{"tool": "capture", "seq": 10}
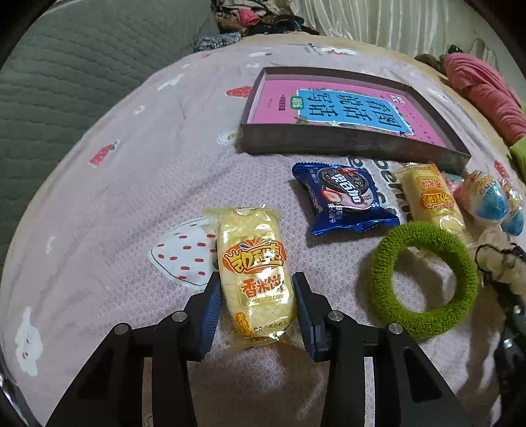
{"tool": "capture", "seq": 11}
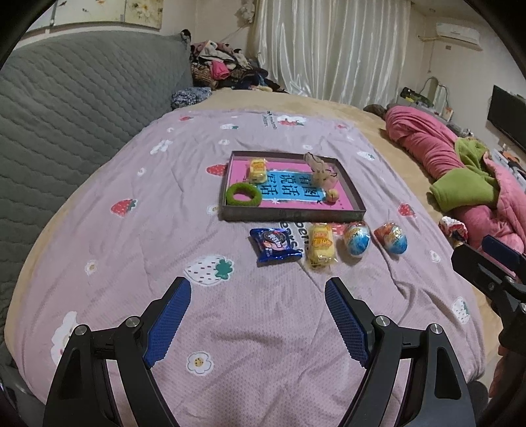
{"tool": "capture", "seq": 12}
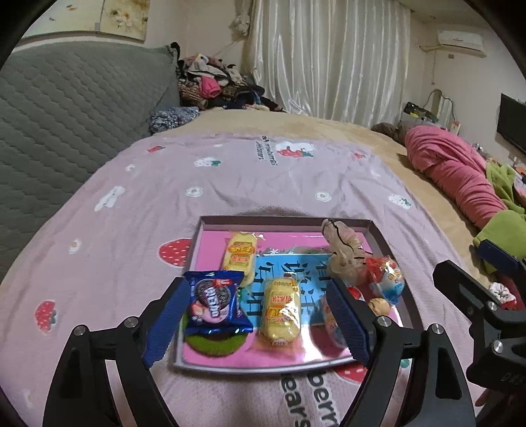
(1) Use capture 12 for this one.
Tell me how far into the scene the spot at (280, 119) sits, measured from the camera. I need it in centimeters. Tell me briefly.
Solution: Roughly 110.4 centimeters from the viewpoint.
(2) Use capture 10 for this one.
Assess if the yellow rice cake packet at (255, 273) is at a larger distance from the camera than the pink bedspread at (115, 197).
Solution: No
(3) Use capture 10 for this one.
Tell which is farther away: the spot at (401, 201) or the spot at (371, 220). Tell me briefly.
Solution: the spot at (401, 201)
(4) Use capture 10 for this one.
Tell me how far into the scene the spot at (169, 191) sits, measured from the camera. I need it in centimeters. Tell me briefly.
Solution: Close to 17.4 centimeters.
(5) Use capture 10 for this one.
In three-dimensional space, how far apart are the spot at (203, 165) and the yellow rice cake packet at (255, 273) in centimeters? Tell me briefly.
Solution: Somewhere around 13.2 centimeters.
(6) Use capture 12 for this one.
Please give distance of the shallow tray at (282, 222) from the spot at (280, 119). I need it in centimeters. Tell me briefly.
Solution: They're about 100.1 centimeters apart.
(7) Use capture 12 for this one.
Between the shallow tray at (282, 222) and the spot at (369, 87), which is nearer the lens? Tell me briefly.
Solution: The shallow tray at (282, 222) is closest.
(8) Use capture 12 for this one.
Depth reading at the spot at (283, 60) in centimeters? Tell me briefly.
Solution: 170.6 centimeters from the camera.
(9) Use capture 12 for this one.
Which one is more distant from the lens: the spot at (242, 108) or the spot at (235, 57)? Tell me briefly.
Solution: It's the spot at (235, 57).
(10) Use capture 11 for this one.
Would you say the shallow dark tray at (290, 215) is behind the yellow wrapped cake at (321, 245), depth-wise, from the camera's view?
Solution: Yes
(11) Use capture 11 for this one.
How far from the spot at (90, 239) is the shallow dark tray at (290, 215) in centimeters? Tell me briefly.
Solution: 41.5 centimeters
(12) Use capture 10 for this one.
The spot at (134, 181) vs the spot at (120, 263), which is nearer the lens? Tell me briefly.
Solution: It's the spot at (120, 263).
